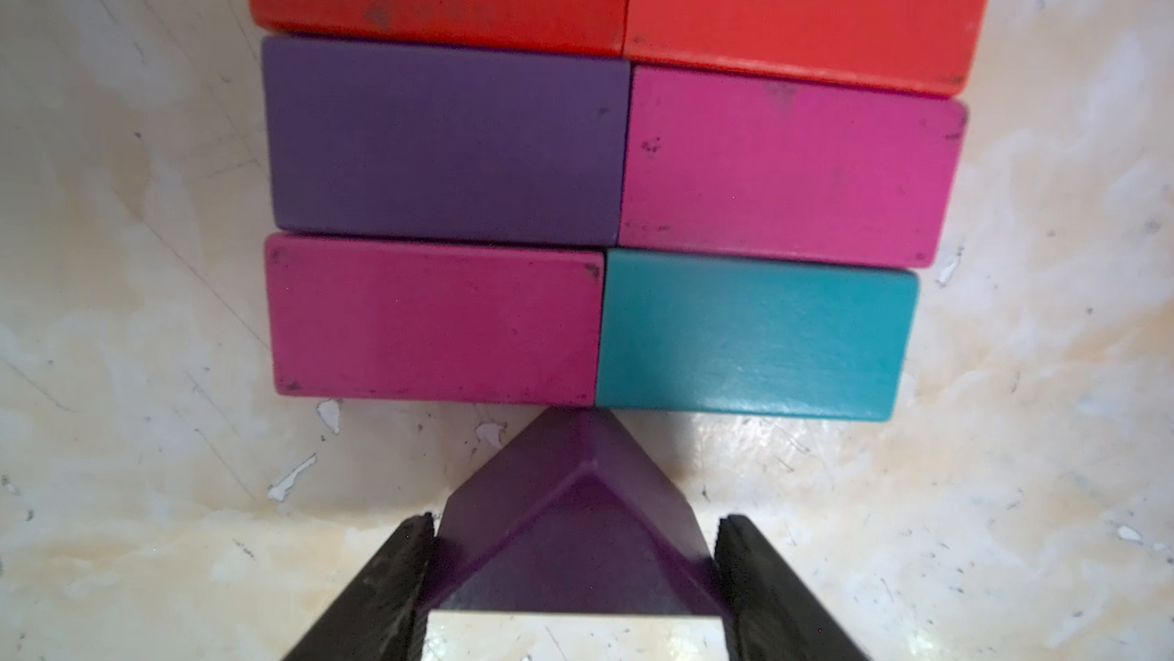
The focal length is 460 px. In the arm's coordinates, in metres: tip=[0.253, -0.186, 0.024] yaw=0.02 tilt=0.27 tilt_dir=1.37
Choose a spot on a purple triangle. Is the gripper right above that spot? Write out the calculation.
Purple triangle: pixel (568, 496)
Spot straight below the gripper: (569, 545)
Offset right in the picture ~ -0.001 m
Offset up in the picture ~ 0.022 m
Picture right, in the arm's axes = (cos(yaw), sin(yaw)) = (cos(0.02), sin(0.02)) = (1.000, 0.020)
Picture up, in the arm's axes = (-sin(yaw), cos(yaw)) = (-0.020, 1.000)
Move = offset right * picture right + offset up * picture up = -0.001 * (1.000, 0.020) + 0.022 * (-0.020, 1.000) = (-0.001, 0.022) m
New position = tip + move = (0.253, -0.186) + (-0.001, 0.022) = (0.252, -0.164) m
Length of the move = sqrt((-0.001)**2 + 0.022**2) = 0.022 m
Lined up (within 0.02 m)? 0.022 >= 0.02, so no
